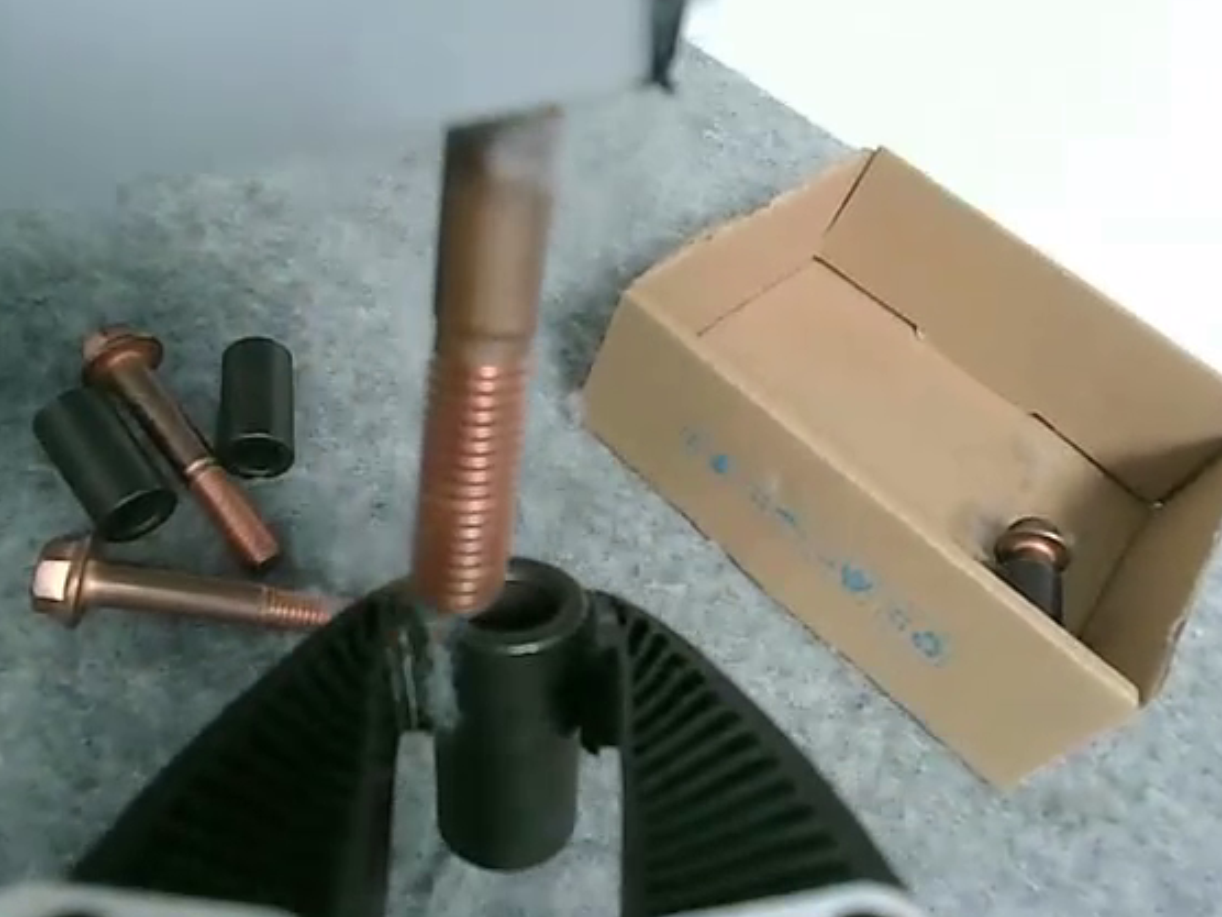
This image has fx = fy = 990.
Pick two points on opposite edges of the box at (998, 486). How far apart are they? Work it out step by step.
Real span ≈ 16.5 cm
Edge pixels: (706, 235), (1176, 639)
Span in the image = √((1176 - 706)² + (639 - 235)²) = 620 px
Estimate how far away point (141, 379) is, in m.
0.26
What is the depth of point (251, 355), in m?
0.27
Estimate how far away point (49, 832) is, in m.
0.19
